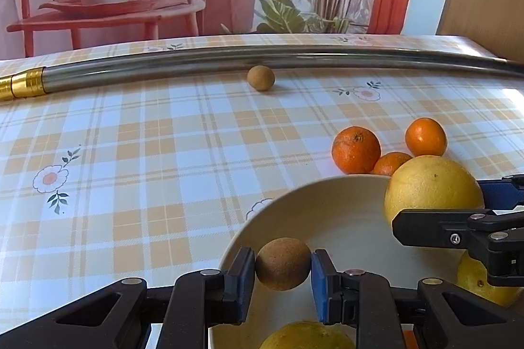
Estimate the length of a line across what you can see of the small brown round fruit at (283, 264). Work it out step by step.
Real size ≈ 2.3 cm
Edges: (283, 237), (283, 291)
Size in the image = 291 - 237 = 54 px
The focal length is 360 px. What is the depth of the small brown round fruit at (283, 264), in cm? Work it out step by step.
Distance from the camera = focal length · real size / size in the image = 360 · 2.3 / 54 = 15.3 cm
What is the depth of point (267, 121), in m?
0.32
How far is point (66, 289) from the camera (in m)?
0.17
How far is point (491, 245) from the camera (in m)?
0.12
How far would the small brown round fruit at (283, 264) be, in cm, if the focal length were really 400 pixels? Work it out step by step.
Distance from the camera = focal length · real size / size in the image = 400 · 2.3 / 54 = 17.0 cm
